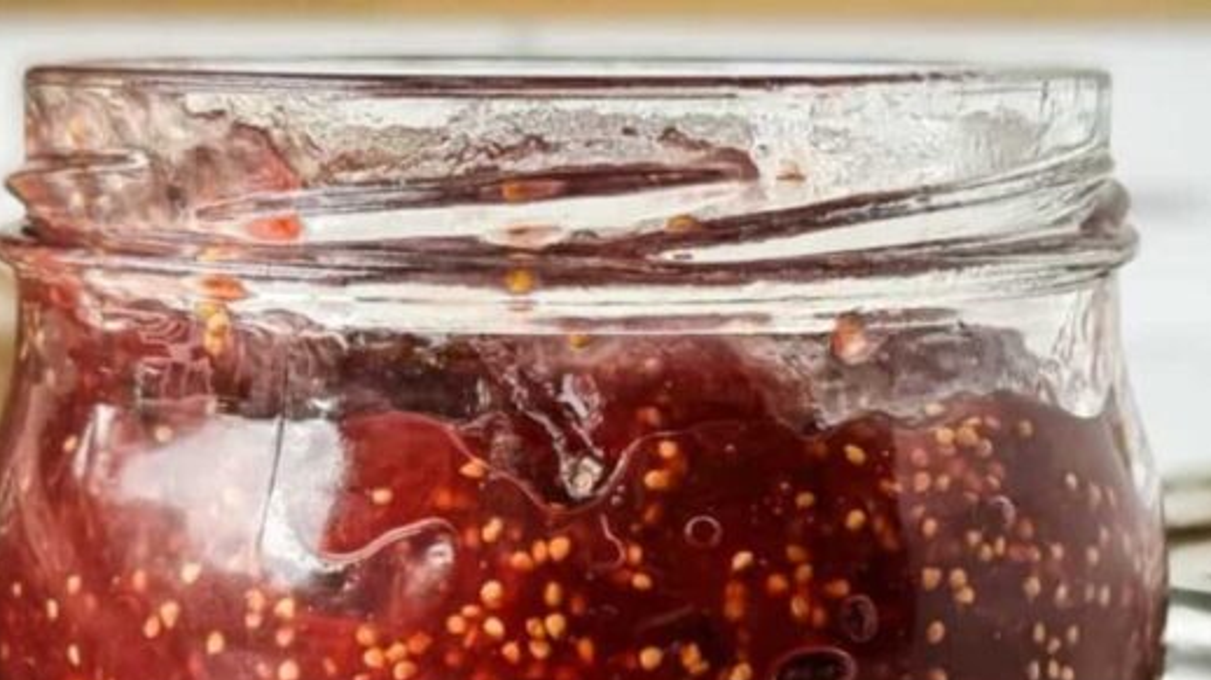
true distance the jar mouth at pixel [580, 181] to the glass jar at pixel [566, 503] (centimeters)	2.2
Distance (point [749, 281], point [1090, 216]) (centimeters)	3.5
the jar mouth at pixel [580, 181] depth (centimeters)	27.0
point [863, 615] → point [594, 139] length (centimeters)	3.8
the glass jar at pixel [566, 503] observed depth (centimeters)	27.1
